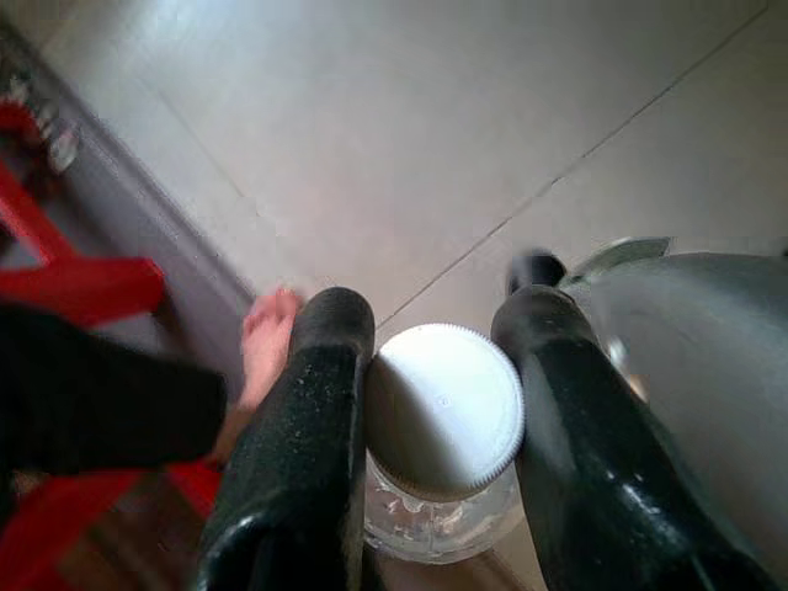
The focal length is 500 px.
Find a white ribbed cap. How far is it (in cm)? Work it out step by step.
Position in the image: (445, 409)
Edge pixels: (444, 325), (444, 500)
Apparent size = 500 - 325 = 175 px
True size ≈ 2.8 cm
Depth = focal length × true size / apparent size = 500 × 2.8 / 175 = 8.0 cm
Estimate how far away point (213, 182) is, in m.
0.691
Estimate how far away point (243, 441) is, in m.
0.063
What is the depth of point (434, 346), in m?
0.085
